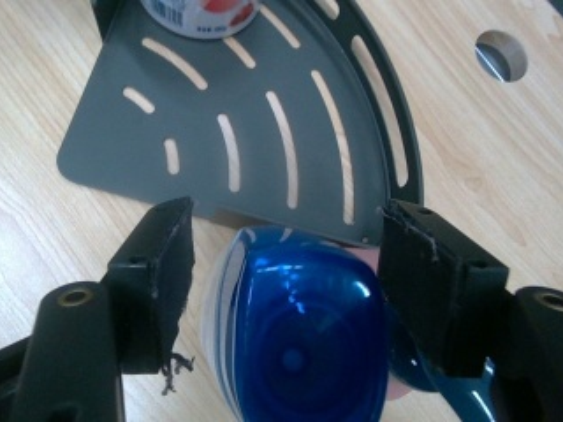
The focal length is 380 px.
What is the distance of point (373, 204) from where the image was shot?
0.893ft

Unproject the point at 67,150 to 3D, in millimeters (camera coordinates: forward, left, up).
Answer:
(227, 133, 38)

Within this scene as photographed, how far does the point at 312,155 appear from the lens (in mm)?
270

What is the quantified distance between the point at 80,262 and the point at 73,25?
0.535 feet

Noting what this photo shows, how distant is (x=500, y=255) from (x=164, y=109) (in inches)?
10.29

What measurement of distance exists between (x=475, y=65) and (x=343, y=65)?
0.120m

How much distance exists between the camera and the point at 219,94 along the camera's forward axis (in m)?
0.263

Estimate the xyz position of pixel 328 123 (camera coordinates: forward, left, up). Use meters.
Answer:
(0.278, -0.033, 0.063)

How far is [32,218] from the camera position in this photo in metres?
0.216

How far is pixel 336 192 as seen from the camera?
0.879 feet

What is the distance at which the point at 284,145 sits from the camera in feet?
0.874

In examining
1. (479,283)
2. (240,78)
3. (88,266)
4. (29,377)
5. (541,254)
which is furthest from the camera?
(541,254)

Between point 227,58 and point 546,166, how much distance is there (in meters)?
0.265

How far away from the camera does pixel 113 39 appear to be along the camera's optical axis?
25.2 cm

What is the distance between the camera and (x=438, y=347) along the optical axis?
7.9cm

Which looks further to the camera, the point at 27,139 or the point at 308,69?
the point at 308,69

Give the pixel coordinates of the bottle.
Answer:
(299, 324)

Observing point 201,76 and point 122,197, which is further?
point 201,76
